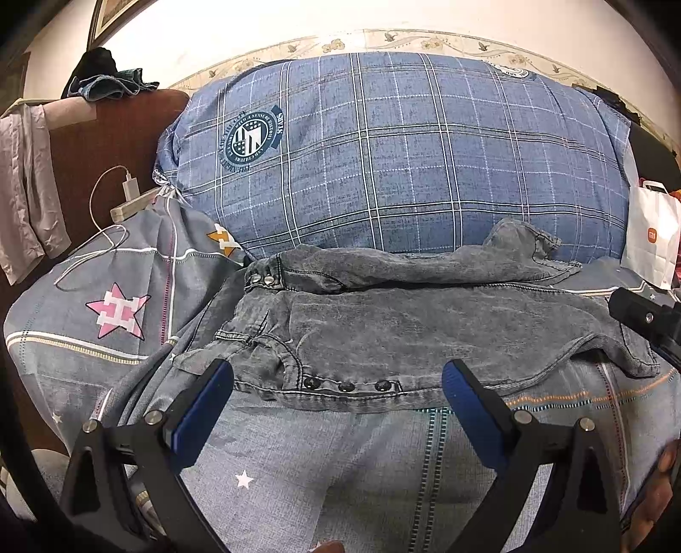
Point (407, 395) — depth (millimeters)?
205 mm

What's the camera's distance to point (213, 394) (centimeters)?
8.9 cm

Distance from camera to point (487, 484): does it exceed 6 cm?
yep

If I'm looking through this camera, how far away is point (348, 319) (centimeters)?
31.0 cm

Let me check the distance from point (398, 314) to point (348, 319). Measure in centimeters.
5.9 cm

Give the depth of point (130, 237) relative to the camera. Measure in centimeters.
37.7 cm

